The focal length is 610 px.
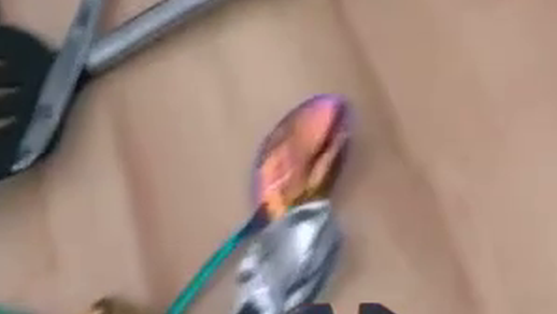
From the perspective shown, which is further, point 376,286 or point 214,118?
point 214,118

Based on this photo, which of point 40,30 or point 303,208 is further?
point 40,30

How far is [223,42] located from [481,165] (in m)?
0.15

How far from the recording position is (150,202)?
0.31 m

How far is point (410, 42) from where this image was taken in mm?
303

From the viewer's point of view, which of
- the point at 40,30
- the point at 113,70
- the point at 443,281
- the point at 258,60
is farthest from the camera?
the point at 40,30

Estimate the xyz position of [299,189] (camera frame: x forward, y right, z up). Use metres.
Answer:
(0.268, 0.010, -0.015)

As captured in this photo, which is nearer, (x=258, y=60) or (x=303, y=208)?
(x=303, y=208)

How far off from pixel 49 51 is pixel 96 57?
3.8 cm

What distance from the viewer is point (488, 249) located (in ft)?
0.82

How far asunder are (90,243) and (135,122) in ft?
0.23

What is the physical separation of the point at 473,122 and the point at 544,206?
5.0 centimetres

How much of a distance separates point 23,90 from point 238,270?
0.17 m

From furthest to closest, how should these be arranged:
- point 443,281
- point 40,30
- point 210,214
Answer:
point 40,30 > point 210,214 > point 443,281

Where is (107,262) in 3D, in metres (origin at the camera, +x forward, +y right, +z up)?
(0.302, -0.085, -0.053)

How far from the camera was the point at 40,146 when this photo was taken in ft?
1.07

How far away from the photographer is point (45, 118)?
0.33 meters

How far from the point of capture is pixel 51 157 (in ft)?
1.12

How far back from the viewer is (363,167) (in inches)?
11.12

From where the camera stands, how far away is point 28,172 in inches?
13.41

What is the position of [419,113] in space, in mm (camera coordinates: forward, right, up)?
(285, 66, 20)

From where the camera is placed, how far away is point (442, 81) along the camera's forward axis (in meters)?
0.29
